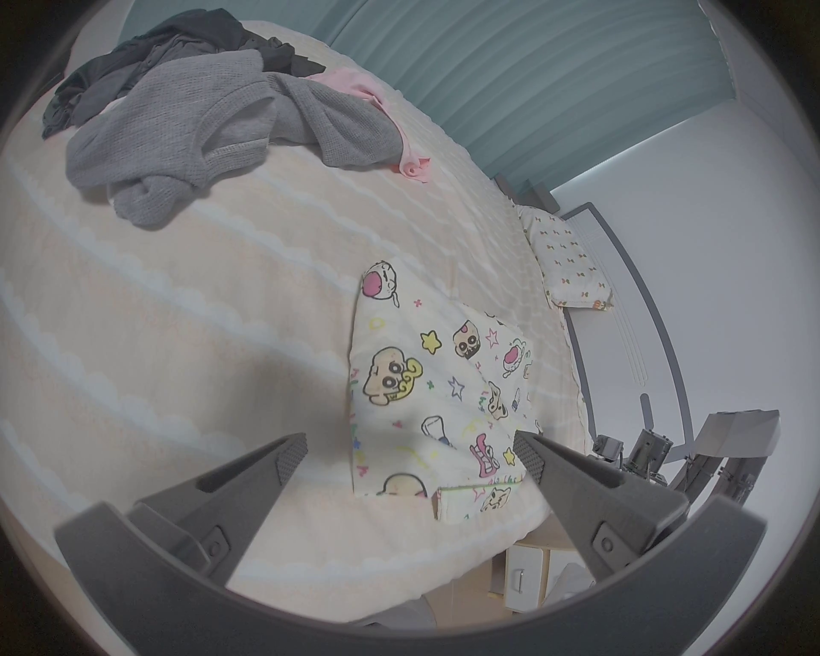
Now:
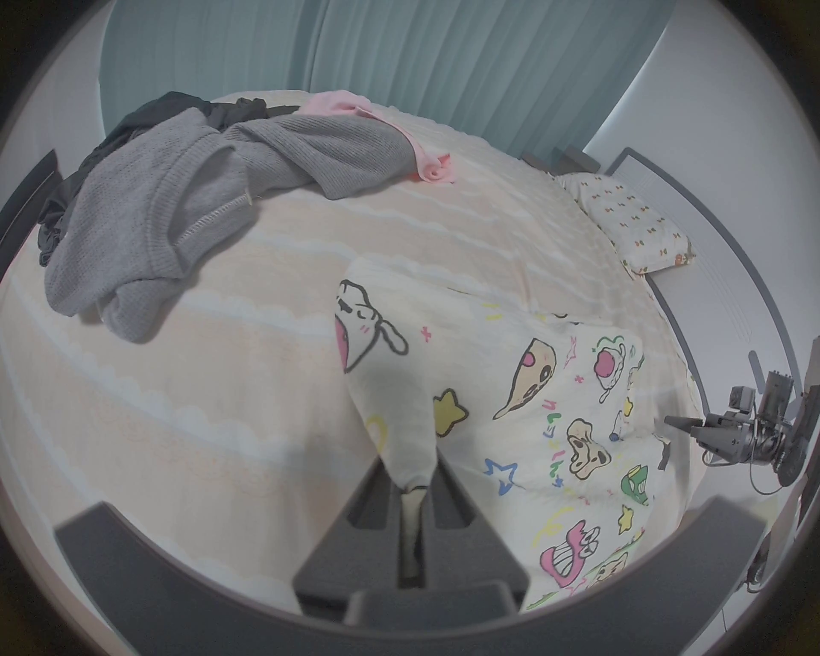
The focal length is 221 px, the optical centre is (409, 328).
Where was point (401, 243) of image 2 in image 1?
[370, 218]
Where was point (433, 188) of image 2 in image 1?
[406, 183]
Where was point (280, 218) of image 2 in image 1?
[283, 167]
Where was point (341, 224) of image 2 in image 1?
[329, 188]
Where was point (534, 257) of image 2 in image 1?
[467, 261]
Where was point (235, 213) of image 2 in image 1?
[254, 150]
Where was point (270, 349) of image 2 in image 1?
[263, 261]
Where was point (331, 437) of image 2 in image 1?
[297, 331]
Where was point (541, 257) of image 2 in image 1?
[472, 263]
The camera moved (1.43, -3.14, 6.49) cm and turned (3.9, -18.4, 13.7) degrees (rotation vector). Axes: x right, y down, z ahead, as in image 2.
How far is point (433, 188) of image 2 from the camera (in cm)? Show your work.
In image 1: (406, 183)
Lens distortion: too large to triangulate
Depth ≈ 29.7 cm
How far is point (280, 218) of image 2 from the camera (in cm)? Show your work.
In image 1: (283, 167)
Lens distortion: too large to triangulate
Depth ≈ 18.1 cm
